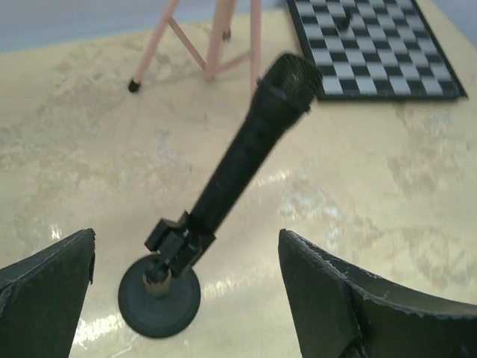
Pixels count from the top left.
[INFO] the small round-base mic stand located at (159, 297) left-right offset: 2 inches to the left
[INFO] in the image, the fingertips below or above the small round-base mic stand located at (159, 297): above
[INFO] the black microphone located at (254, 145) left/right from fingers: 2 inches to the right
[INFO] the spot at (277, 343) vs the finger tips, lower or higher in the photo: lower
